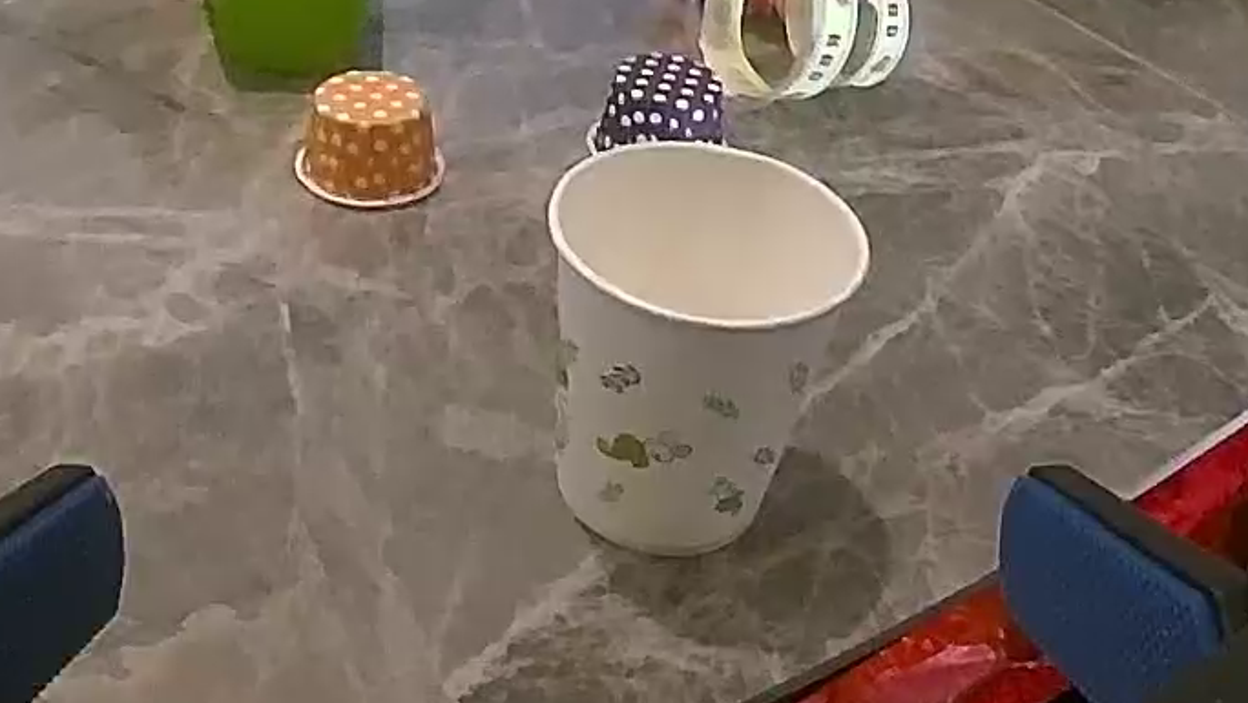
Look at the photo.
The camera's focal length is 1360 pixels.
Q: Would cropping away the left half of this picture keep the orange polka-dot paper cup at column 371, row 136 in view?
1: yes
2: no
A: 2: no
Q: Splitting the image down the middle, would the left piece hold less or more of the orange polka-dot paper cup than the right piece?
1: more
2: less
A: 1: more
